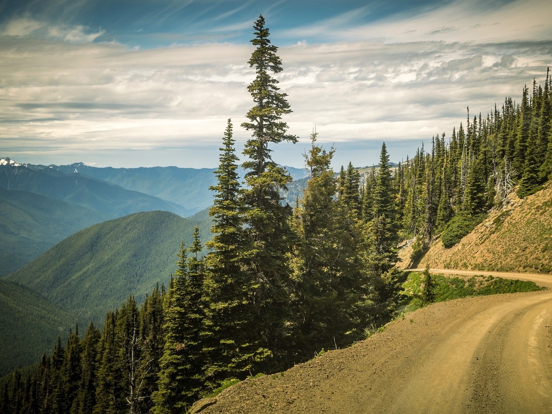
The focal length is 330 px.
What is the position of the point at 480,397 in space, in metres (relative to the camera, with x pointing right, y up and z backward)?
(5.68, -5.29, -8.57)

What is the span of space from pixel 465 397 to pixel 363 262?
19.0 meters

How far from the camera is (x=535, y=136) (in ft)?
185

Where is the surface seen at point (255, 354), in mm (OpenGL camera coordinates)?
(-1188, -9172, -20559)

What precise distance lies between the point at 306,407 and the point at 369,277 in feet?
64.1

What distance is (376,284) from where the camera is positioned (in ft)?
94.4

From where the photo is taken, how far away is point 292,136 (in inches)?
885

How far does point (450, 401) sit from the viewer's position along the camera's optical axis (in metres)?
8.59

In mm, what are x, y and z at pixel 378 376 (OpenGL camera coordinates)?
(3519, -5747, -10801)

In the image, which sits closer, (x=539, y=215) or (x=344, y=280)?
(x=344, y=280)

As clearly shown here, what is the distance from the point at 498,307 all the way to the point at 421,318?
212 inches

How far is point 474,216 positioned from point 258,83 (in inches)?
1908

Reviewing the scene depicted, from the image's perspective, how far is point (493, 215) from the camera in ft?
162

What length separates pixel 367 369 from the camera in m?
11.4

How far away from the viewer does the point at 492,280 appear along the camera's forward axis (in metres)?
30.3

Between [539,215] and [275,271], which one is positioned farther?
[539,215]

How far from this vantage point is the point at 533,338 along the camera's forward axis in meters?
12.4

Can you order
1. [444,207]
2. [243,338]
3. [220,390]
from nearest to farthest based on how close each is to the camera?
[220,390], [243,338], [444,207]

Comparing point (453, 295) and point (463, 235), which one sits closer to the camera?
point (453, 295)

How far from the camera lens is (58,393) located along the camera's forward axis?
68670 mm

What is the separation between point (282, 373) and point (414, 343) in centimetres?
579

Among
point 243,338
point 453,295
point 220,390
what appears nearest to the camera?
point 220,390

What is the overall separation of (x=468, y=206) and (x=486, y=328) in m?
47.8
